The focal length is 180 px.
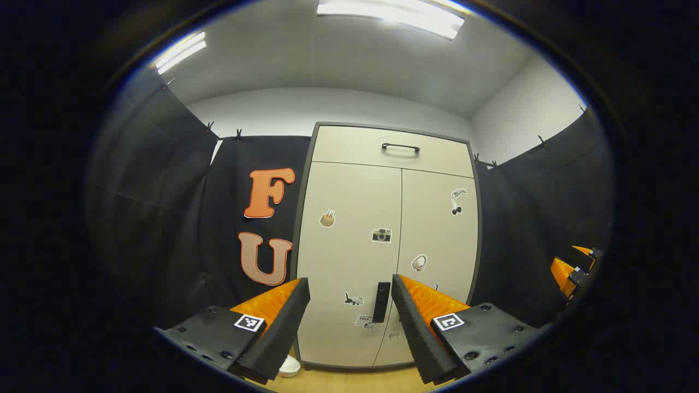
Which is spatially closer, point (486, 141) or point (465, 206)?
point (465, 206)

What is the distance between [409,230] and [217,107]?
2.757 m

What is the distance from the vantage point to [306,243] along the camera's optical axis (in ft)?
1.399

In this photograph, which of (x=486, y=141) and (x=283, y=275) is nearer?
(x=283, y=275)

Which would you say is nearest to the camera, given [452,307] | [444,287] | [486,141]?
[452,307]

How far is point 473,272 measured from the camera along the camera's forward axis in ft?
1.241

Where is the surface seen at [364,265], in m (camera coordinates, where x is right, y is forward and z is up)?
(0.039, 0.406, -0.189)

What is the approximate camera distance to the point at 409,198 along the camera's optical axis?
452 millimetres

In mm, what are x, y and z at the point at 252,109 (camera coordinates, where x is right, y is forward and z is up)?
(-1139, 1575, 1182)

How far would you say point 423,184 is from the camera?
18.31 inches

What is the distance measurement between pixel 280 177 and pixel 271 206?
0.637ft

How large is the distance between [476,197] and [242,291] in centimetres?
127.6

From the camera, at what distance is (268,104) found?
5.226 ft

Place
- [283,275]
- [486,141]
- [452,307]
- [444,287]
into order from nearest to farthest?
[452,307] < [444,287] < [283,275] < [486,141]

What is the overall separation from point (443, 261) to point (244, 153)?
1.207 meters

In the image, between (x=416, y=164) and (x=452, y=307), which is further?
(x=416, y=164)

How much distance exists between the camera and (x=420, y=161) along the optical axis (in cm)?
48.8

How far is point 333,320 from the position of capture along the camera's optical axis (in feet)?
1.205

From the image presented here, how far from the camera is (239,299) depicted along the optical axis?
744 millimetres

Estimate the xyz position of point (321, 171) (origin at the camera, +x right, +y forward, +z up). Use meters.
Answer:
(-0.076, 0.482, 0.085)

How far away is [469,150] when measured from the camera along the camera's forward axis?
50.1cm

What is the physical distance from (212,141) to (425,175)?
119.9cm

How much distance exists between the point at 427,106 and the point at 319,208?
82.44 inches
